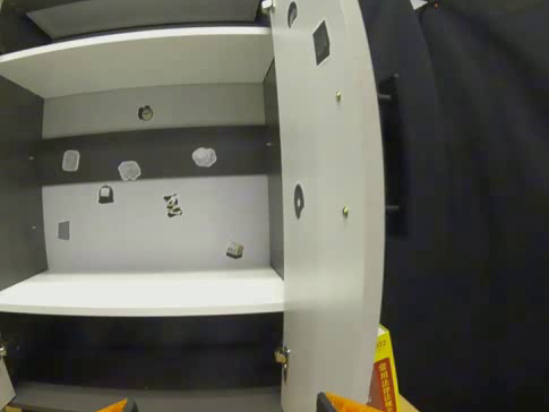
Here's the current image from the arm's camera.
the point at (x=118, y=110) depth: 693 mm
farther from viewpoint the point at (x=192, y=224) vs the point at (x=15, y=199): The point at (x=192, y=224)
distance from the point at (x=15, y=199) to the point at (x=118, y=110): 303 mm
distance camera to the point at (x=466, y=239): 836 mm
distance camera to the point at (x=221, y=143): 738 mm
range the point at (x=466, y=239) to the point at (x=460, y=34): 658 mm
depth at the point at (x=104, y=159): 693 mm
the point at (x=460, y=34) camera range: 841 mm
